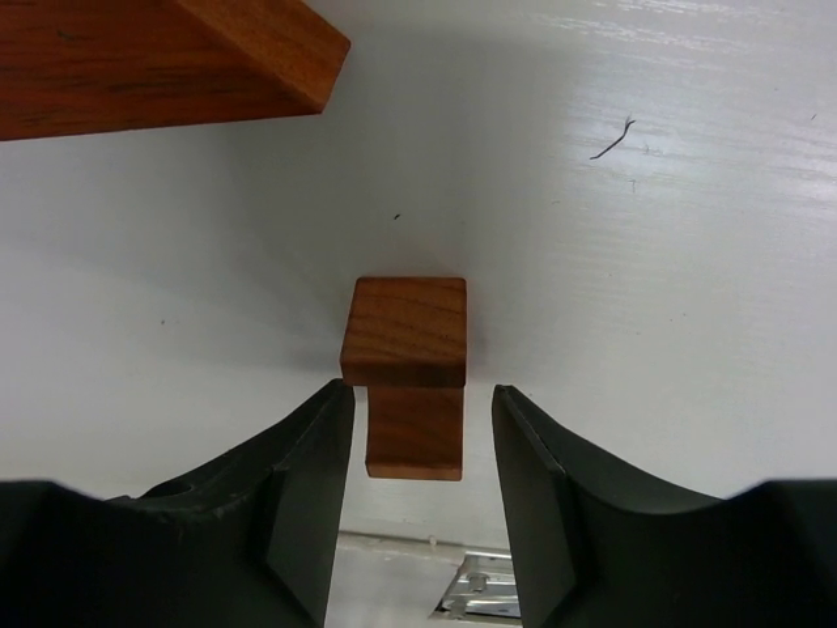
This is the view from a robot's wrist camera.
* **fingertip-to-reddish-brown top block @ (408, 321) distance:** 29 mm
